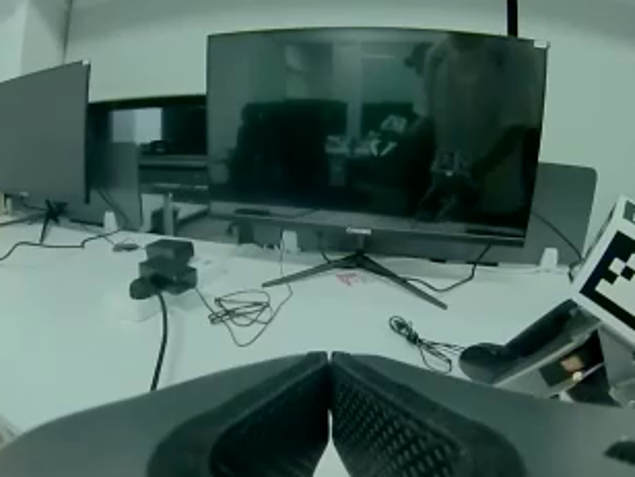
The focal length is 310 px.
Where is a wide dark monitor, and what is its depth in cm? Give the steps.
Position in the image: (335, 129)
Opposite edges: (362, 231), (379, 29)
Size in pixels = sqrt((379 - 362)^2 + (231 - 29)^2) = 203 px
Real size ≈ 35.9 cm
Distance from the camera = focal length * real size / size in pixels = 310 * 35.9 / 203 = 54.8 cm
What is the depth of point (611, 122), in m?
0.79
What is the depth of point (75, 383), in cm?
27.8
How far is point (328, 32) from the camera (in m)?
0.51
